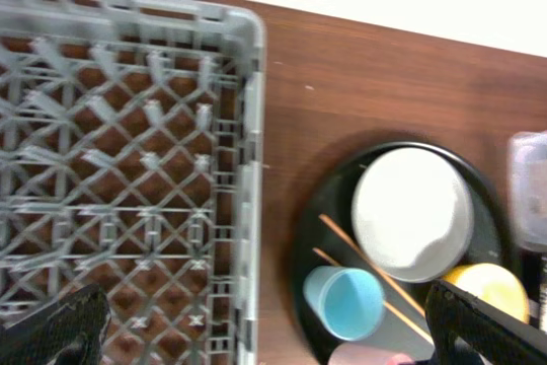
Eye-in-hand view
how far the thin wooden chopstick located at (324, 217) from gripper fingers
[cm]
Around 36.3 cm

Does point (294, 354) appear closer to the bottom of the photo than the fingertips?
Yes

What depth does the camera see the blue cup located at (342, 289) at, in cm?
Around 40.8 cm

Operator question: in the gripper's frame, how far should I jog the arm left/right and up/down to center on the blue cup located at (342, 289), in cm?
Right: 9.0 cm / down: 22.6 cm

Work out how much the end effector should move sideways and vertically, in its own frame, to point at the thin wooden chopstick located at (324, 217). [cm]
Right: 7.4 cm / down: 16.8 cm

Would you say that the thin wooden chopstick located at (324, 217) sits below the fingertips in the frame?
No

